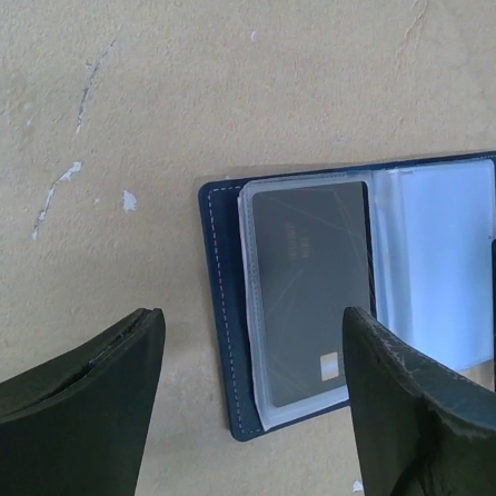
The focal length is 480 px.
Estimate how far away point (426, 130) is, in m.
0.22
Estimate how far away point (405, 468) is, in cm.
8.0
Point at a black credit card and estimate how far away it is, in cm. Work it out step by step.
Location: (309, 219)
Opposite edges: (308, 186), (324, 392)
Span in the image = sqrt((324 - 308)^2 + (392 - 186)^2) = 207 px
True span: about 8.5 cm
Depth = focal length * true span / span in the image = 480 * 8.5 / 207 = 19.7 cm
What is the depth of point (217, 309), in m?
0.18
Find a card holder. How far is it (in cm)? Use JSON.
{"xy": [402, 216], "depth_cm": 20.6}
